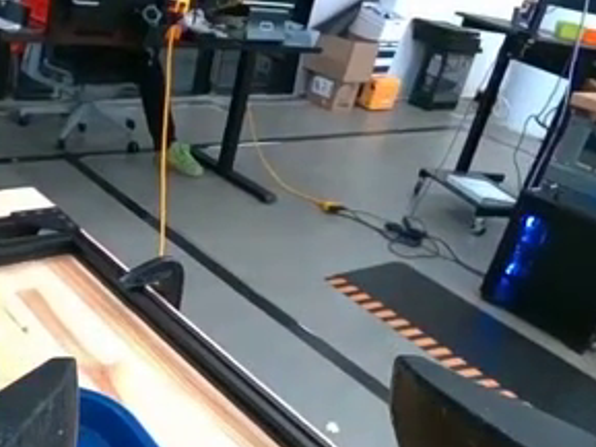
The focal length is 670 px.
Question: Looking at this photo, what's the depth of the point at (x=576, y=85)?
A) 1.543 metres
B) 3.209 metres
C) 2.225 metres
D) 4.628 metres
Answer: B

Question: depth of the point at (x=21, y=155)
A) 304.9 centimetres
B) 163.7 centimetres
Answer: A

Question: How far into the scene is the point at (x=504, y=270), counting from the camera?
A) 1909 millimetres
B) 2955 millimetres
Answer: B

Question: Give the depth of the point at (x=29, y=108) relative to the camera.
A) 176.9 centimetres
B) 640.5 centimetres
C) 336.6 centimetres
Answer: C

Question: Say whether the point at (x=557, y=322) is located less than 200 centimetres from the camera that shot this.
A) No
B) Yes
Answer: A

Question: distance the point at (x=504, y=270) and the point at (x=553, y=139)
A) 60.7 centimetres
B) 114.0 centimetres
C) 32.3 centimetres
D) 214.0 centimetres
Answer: A

